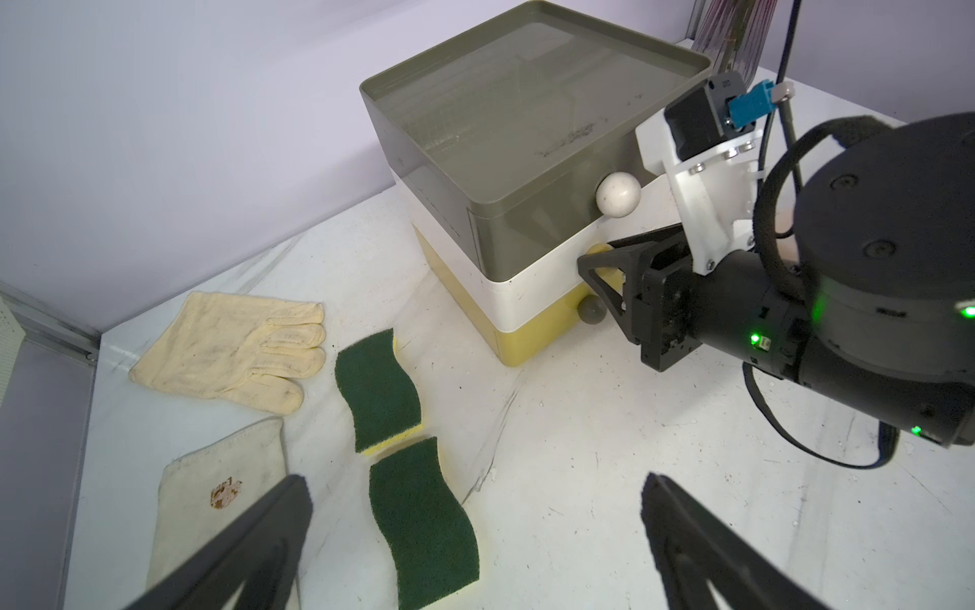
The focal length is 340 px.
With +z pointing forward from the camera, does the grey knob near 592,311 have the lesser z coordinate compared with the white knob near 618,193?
no
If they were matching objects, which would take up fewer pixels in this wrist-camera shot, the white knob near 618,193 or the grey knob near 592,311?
the grey knob
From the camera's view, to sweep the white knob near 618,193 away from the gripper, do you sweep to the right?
yes
